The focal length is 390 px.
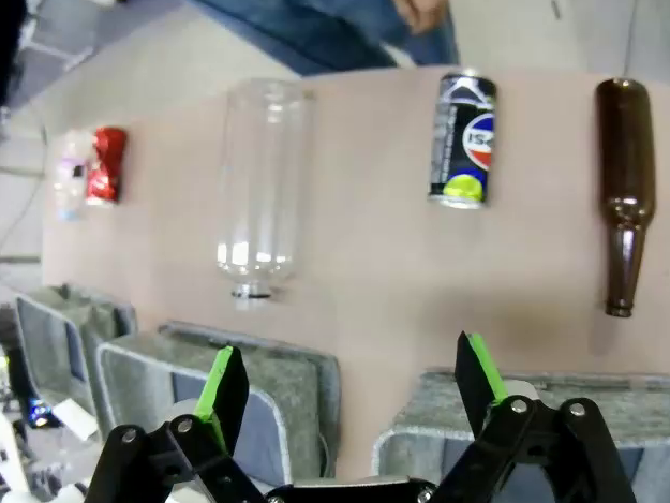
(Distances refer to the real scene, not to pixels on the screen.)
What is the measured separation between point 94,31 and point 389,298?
102.73 inches

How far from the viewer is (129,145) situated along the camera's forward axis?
1.712 feet

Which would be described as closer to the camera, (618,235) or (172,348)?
(618,235)

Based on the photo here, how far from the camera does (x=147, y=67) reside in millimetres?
1576

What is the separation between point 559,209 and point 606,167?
5.7 cm

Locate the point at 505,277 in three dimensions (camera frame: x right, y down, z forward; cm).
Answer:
(14.5, 2.1, 30.8)

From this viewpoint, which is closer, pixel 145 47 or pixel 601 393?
pixel 601 393

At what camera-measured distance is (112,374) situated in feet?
1.350

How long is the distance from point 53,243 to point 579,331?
87.4 cm

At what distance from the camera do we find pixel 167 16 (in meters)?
1.539

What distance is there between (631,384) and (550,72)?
294mm

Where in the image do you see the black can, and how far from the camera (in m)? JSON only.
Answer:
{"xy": [462, 139], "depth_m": 0.304}

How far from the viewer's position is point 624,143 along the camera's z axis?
0.798ft

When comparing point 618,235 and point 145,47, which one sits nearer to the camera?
point 618,235

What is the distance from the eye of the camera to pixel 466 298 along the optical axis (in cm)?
32.1

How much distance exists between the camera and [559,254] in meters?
0.292

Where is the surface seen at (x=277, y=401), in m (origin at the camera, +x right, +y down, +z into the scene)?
(-0.045, 0.116, 0.283)

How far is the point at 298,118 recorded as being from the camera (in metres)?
0.390
